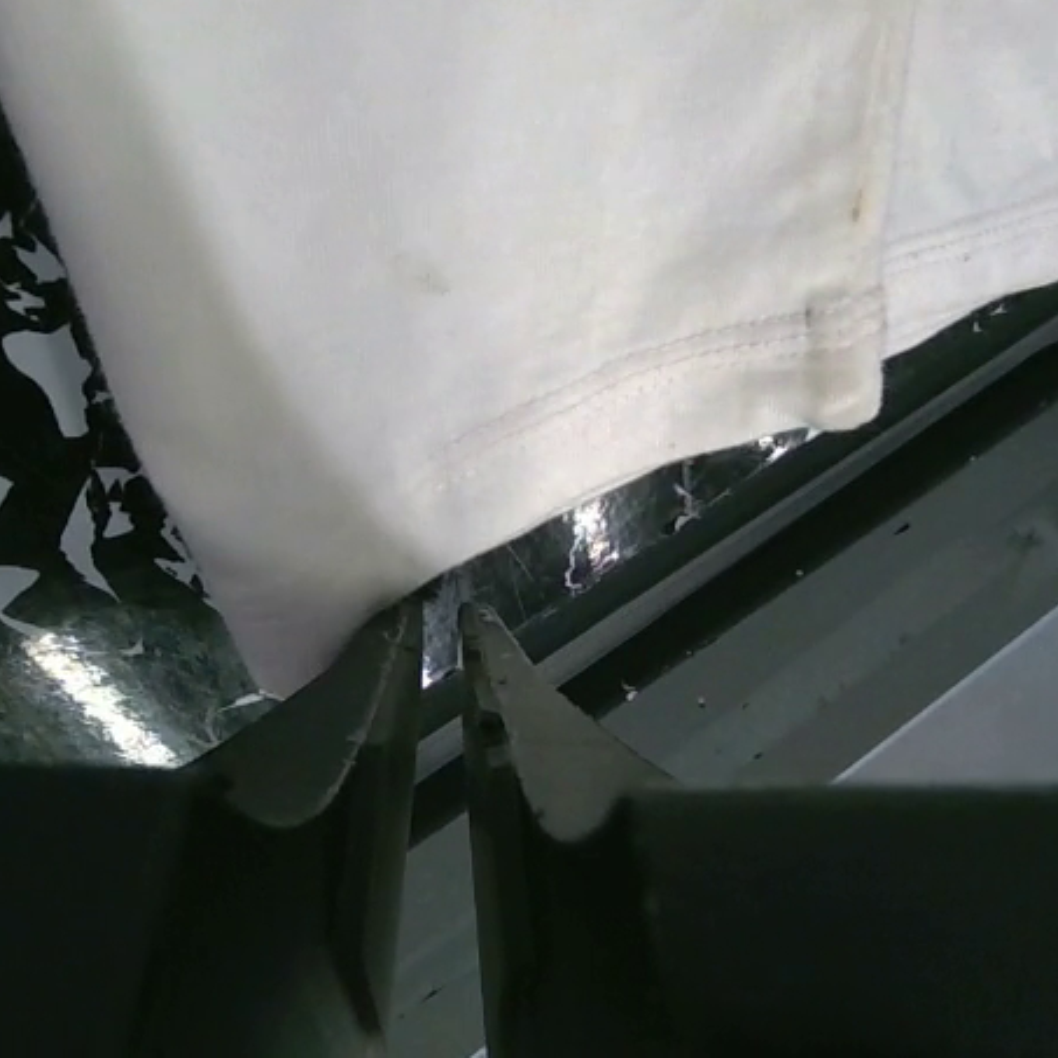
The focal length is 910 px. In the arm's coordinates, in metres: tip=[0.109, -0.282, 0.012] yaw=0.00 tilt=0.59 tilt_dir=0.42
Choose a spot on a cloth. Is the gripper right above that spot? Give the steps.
Cloth: at (454, 234)
Where the gripper would land: (423, 612)
Gap right in the picture ≈ 0.002 m
Gap up in the picture ≈ 0.065 m
Picture right, in the arm's axes = (cos(yaw), sin(yaw)) = (cos(0.00), sin(0.00)) = (1.000, 0.000)
Picture up, in the arm's axes = (-sin(yaw), cos(yaw)) = (0.000, 1.000)
Move = gap right * picture right + gap up * picture up = 0.002 * (1.000, 0.000) + 0.065 * (0.000, 1.000) = (0.002, 0.065) m
New position = tip + move = (0.109, -0.282) + (0.002, 0.065) = (0.111, -0.217) m
Length of the move = sqrt(0.002^2 + 0.065^2) = 0.065 m
Lined up (within 0.02 m)? 0.065 >= 0.02, so no
